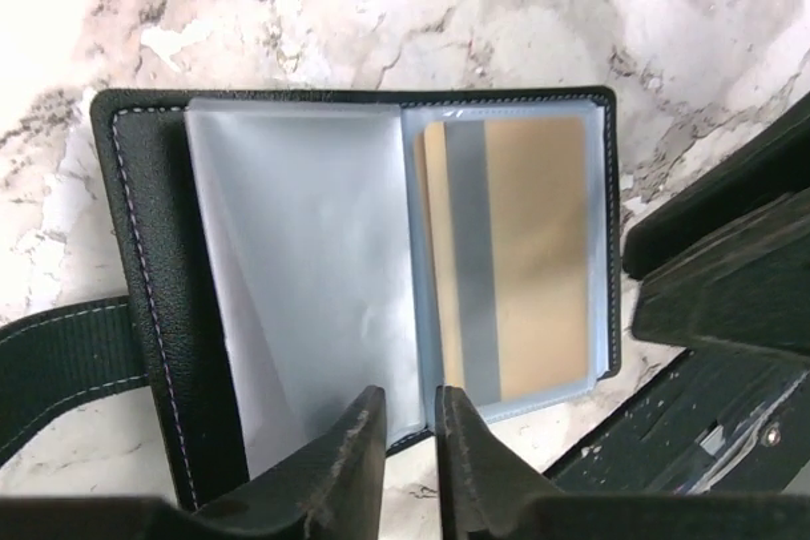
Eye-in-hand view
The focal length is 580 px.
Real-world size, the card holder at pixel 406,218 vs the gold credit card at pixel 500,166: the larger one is the card holder.
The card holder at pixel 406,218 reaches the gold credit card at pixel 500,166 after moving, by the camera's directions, 3 cm to the right, 2 cm up and 1 cm forward.
